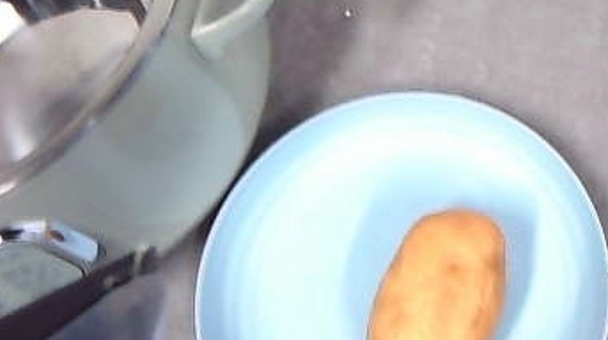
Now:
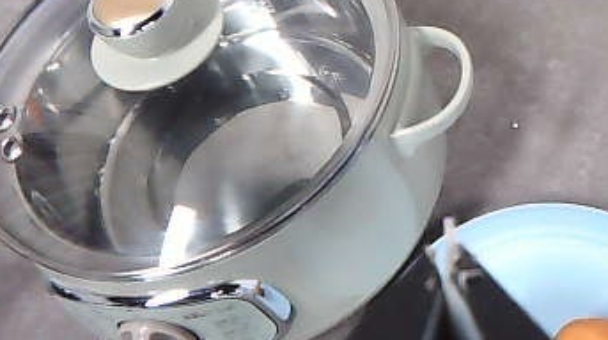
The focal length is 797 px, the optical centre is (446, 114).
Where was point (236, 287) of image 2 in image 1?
[19, 232]
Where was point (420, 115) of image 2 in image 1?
[225, 8]
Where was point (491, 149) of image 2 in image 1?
[324, 43]
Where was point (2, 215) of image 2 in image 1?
out of view
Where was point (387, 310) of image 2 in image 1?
on the gripper
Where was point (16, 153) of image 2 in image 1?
out of view
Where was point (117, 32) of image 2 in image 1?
out of view
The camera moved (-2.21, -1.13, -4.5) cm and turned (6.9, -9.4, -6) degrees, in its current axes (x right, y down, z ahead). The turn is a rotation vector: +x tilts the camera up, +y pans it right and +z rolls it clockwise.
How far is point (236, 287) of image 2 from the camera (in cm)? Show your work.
In image 1: (19, 232)
Lens distortion: small
With the camera's turn undone = (19, 232) rotated by (-6.9, 9.4, 6) degrees = (154, 283)
Shift in x = 154 - 236 = -82 px
Pixels from centre = 154 - 446 = -292 px
Depth = (focal length × move right - pixels from centre × move ahead) / shift = (797 × (-2.21) - (-292) × (-4.5)) / (-82) = (-1761.37 - 1314) / (-82) = -3075.37 / (-82) = 37.5 cm
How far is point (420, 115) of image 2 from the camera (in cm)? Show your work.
In image 1: (225, 8)
Lens distortion: small
With the camera's turn undone = (225, 8) rotated by (-6.9, 9.4, 6) degrees = (369, 91)
Shift in x = 369 - 420 = -51 px
Pixels from centre = 369 - 446 = -77 px
Depth = (focal length × move right - pixels from centre × move ahead) / shift = (797 × (-2.21) - (-77) × (-4.5)) / (-51) = (-1761.37 - 346.5) / (-51) = -2107.87 / (-51) = 41.3 cm
